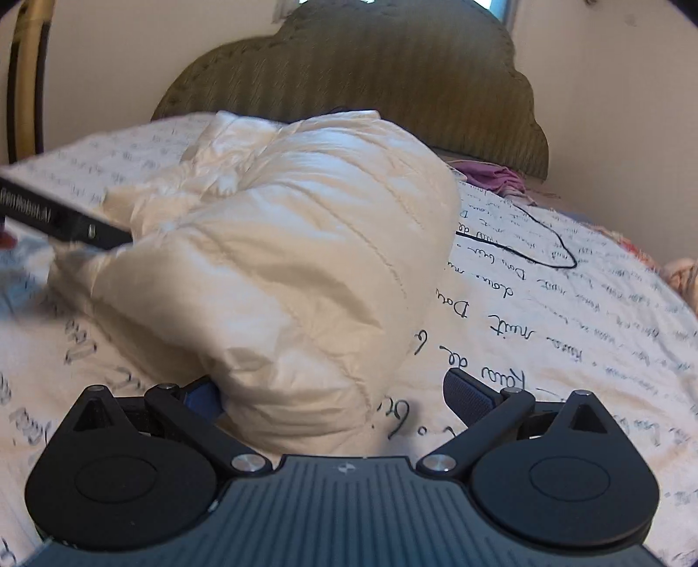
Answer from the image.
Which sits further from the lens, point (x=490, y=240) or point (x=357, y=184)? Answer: Point (x=490, y=240)
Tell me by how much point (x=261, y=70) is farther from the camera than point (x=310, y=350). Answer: ~76 cm
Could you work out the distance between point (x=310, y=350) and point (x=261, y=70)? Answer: ~111 cm
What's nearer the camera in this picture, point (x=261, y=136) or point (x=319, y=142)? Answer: Point (x=319, y=142)
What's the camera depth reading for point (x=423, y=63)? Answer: ~105 cm
